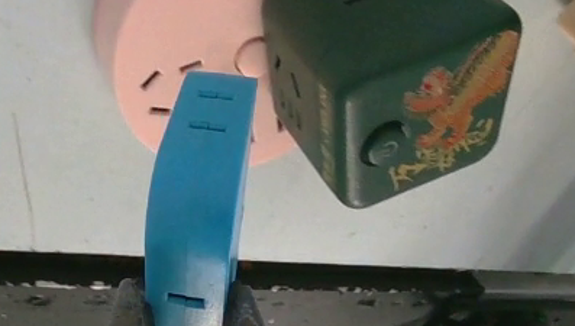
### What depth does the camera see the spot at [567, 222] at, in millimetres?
474mm.

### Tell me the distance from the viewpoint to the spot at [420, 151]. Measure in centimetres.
19.3cm.

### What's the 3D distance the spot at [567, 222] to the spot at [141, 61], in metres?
0.376m.

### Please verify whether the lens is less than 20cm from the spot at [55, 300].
No.

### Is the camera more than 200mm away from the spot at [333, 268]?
Yes.

